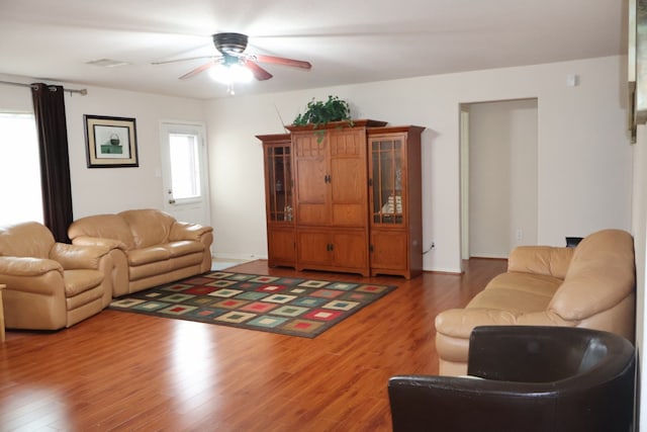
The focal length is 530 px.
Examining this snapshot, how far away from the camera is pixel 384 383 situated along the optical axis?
3.21 m

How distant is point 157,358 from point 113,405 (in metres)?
0.75

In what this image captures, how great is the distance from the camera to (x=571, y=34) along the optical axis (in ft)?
14.3

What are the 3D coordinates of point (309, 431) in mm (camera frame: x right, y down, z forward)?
(-68, 1080, 2676)

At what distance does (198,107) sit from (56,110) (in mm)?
2332

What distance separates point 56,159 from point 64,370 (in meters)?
2.96

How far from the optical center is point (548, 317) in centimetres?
248

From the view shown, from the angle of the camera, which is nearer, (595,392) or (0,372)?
(595,392)

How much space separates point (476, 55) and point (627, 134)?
160 cm

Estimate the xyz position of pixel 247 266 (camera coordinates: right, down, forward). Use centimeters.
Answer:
(-101, 67, 709)

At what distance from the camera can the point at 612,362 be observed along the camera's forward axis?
5.66ft

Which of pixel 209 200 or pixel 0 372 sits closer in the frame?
pixel 0 372

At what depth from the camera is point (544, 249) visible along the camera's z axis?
427cm

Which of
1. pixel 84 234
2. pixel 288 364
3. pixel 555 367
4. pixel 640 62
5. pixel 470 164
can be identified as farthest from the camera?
pixel 470 164

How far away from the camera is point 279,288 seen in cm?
573

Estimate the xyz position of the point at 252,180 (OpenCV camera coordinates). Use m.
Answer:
(-1.02, -0.51, 7.66)

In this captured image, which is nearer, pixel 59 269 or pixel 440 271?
pixel 59 269

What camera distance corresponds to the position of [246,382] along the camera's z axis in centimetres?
330

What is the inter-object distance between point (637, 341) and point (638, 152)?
1218 millimetres

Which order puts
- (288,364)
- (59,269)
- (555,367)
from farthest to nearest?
1. (59,269)
2. (288,364)
3. (555,367)

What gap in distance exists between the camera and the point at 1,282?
177 inches

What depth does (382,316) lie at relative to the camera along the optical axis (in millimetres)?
4656

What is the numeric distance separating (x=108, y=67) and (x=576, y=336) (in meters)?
4.75
